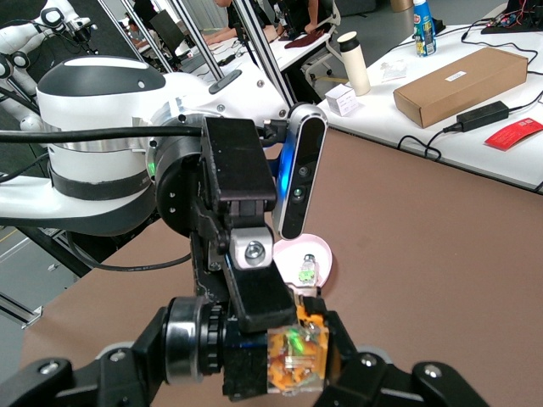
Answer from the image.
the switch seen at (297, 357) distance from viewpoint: 127 mm
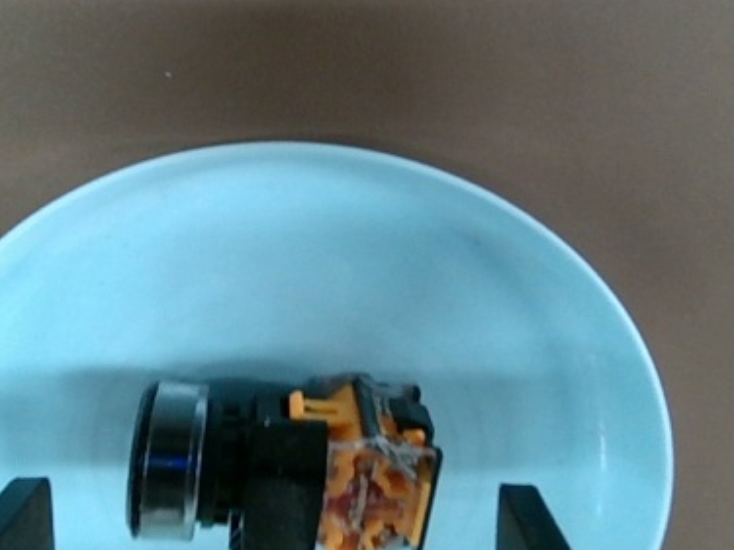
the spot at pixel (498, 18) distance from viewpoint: 161 mm
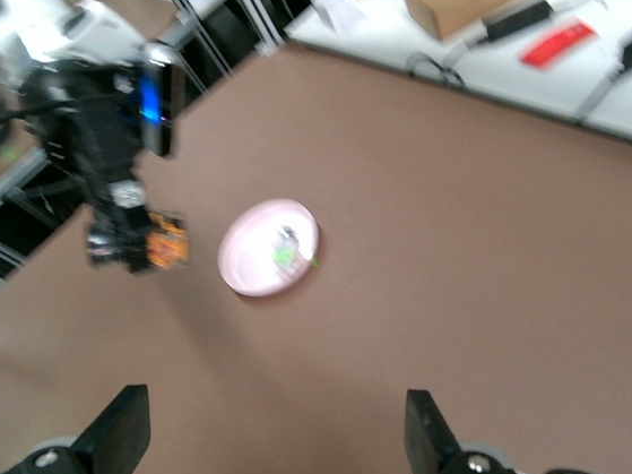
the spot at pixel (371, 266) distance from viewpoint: 673 mm
